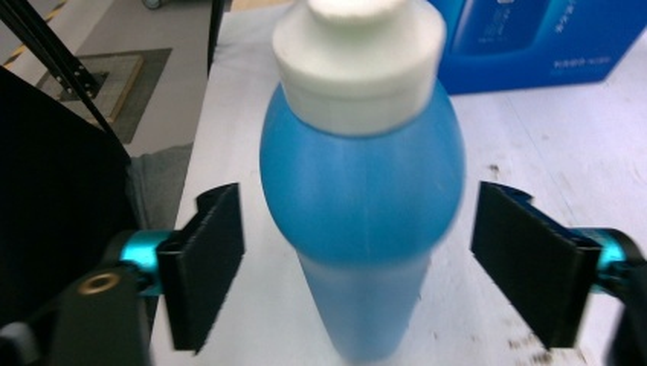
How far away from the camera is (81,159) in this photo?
0.349m

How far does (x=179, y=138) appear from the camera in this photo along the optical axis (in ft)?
3.856

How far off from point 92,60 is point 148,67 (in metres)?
0.290

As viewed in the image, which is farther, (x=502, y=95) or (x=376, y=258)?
(x=502, y=95)

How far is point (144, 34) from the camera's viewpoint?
161.1cm

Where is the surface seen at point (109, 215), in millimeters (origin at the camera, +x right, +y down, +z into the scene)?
(-227, 35, 350)

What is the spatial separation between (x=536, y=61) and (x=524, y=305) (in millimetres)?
276

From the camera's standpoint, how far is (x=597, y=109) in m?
0.287

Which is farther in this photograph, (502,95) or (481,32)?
(502,95)

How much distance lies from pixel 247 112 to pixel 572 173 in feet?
0.934

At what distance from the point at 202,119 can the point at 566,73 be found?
34.2 centimetres

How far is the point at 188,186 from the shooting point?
0.284 meters

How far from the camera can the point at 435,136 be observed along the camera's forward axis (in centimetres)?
7.0

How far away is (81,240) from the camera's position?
310 millimetres

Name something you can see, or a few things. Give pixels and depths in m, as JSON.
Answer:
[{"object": "blue bottle", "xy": [363, 221], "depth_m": 0.069}]

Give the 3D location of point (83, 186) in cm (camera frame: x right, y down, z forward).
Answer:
(-24.4, 0.4, 33.4)

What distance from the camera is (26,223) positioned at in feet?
0.879

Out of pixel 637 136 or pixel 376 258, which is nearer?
pixel 376 258
